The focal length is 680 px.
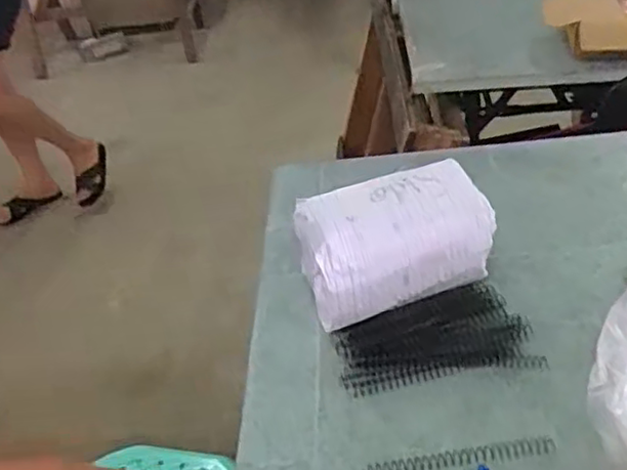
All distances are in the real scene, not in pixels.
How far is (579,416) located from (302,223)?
1.017 feet

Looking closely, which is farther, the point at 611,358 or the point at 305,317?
the point at 305,317

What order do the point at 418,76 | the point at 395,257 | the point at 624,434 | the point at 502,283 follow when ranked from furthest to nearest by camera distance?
the point at 418,76 > the point at 502,283 > the point at 395,257 > the point at 624,434

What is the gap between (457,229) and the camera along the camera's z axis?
2.075 feet

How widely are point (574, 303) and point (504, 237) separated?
5.74 inches

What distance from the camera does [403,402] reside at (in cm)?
59.5

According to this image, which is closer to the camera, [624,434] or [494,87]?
[624,434]

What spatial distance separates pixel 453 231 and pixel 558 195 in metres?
0.297

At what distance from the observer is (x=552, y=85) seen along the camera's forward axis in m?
1.421

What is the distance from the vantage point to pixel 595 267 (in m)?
0.697

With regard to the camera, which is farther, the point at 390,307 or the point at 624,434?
the point at 390,307

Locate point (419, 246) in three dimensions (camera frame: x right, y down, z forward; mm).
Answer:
(99, 10, 629)

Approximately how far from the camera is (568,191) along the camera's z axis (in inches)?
33.77

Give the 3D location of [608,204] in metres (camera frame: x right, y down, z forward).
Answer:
(0.362, -0.038, 0.809)

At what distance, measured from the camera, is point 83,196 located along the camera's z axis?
110.67 inches

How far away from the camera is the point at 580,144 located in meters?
0.923

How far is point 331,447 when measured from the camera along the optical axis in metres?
0.567

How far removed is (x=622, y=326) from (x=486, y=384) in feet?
0.471

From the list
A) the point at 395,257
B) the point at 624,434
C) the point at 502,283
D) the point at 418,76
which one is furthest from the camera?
the point at 418,76

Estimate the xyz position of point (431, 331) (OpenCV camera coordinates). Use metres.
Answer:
(0.114, 0.093, 0.647)

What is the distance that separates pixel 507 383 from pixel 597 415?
0.468ft

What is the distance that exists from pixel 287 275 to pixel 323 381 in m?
0.158

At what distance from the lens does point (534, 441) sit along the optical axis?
541 millimetres
